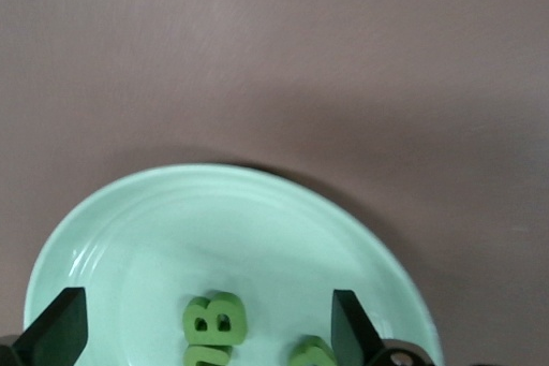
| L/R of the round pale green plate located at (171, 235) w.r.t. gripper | left |
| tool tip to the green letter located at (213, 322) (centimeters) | 4.6 |
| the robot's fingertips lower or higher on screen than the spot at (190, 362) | higher |
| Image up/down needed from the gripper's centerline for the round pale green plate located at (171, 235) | up |
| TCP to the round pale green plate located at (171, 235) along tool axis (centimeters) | 4.8 |
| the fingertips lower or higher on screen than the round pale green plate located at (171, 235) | lower |
